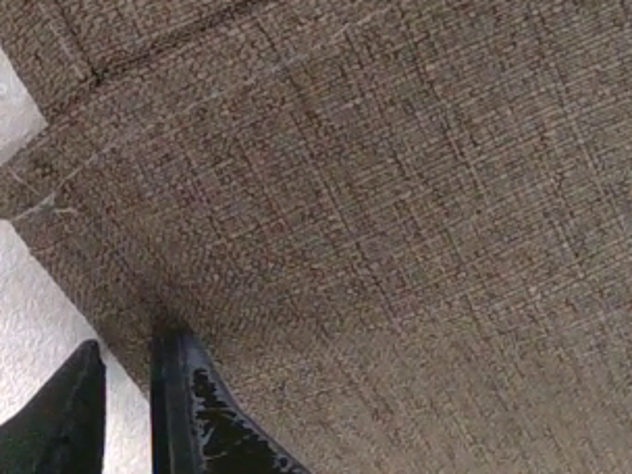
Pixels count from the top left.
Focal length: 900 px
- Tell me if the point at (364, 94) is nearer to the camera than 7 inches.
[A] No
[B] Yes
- B
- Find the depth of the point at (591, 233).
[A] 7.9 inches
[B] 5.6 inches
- B
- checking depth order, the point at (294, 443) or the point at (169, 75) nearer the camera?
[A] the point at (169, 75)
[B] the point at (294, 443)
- A
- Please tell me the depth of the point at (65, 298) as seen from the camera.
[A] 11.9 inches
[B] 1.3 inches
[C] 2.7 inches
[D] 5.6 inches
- D
